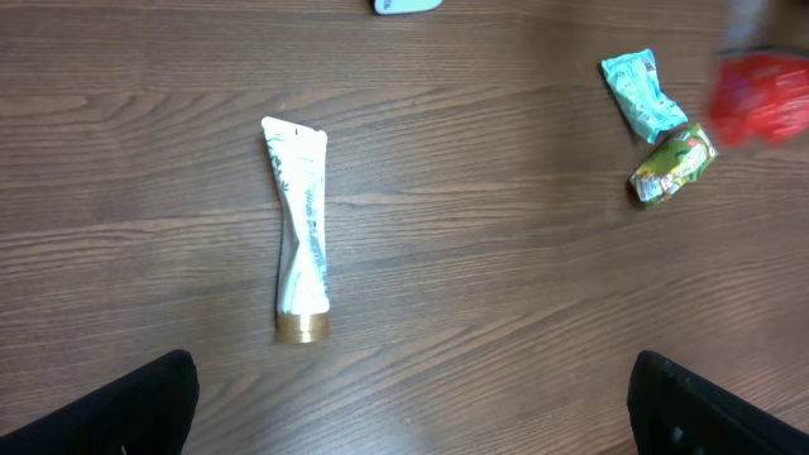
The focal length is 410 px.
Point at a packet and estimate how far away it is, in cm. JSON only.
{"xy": [652, 113], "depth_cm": 55.0}
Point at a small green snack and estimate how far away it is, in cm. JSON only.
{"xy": [684, 156], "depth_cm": 53.6}
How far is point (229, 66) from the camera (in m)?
0.423
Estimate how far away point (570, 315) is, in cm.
50.8
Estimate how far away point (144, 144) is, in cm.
39.1
